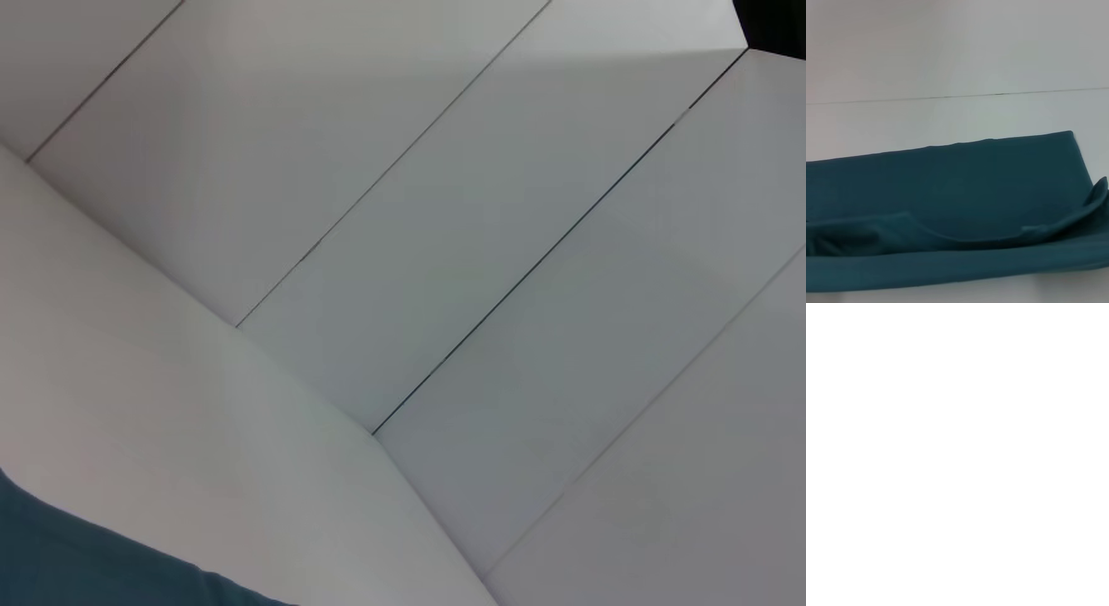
| Distance (the spot at [36, 87], the white panelled wall at [479, 227]) | 0.8 m |
| the white panelled wall at [479, 227] camera depth | 1.4 m |
| proximity winner the spot at [290, 258] vs the spot at [36, 87] | the spot at [36, 87] |
| the spot at [515, 515] distance from lens | 1.2 m |
| the spot at [553, 275] or the spot at [247, 74] farther away | the spot at [553, 275] |
| camera-to-spot at [416, 178] distance | 1.3 m |
